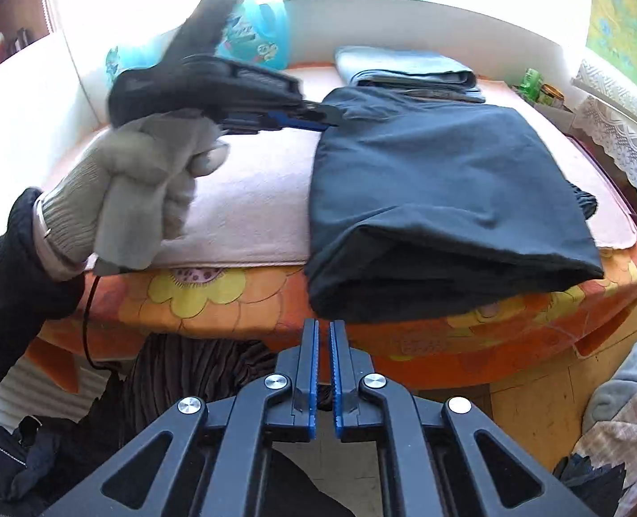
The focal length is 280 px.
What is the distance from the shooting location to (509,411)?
319mm

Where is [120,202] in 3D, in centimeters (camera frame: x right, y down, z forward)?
(-12.3, -3.5, 13.7)

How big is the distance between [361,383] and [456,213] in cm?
12.3

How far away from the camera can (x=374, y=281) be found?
0.531 feet

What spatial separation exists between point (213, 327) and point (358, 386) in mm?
123

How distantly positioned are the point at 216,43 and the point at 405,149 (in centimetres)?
17.9

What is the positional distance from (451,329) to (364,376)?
11.0 cm

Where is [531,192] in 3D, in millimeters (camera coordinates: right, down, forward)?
(170, -53, 167)

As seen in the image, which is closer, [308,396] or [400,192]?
[308,396]

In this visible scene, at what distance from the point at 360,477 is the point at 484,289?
0.788 metres

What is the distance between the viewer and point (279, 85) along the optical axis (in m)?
0.151

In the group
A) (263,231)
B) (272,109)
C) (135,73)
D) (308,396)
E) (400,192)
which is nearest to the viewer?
(308,396)

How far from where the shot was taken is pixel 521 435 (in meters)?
0.289

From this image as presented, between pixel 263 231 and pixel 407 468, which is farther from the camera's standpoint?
pixel 263 231

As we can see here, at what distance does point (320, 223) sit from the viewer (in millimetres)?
180

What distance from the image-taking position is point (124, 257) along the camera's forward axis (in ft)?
0.484

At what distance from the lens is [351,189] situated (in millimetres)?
189

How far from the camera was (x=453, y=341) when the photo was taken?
6.81 inches

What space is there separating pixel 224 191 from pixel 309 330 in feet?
0.638

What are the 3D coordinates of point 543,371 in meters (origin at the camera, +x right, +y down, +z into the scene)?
(0.402, 0.203, 0.338)

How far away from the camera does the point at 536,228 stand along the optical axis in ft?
0.516

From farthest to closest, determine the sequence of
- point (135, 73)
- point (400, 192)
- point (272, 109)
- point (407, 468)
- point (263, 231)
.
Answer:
point (263, 231)
point (400, 192)
point (272, 109)
point (135, 73)
point (407, 468)

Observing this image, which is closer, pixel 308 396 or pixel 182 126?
pixel 308 396
